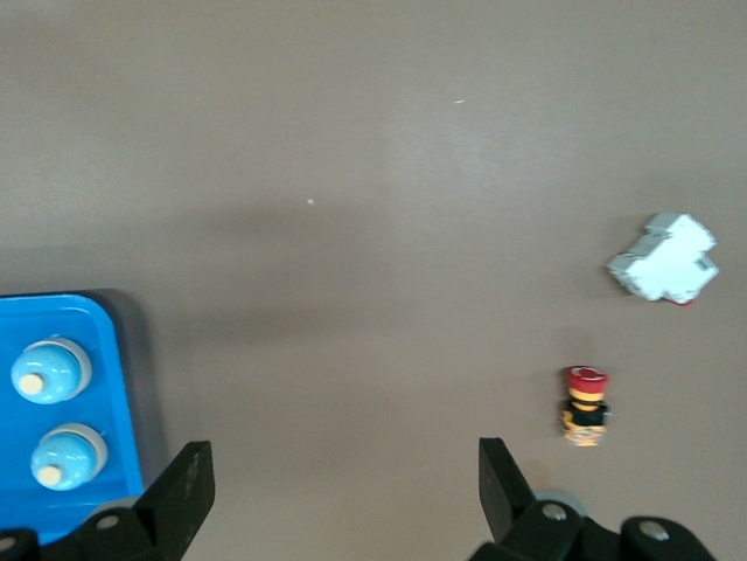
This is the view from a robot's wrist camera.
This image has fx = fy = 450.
**How should I move, left or right, to get my gripper in line with the light-blue bell at pixel (x=50, y=373)?
(A) left
(B) right**
A

**How far away from the viewer does the light-blue bell at pixel (x=50, y=373) sit?
(A) 41.9 cm
(B) 20.4 cm**
A

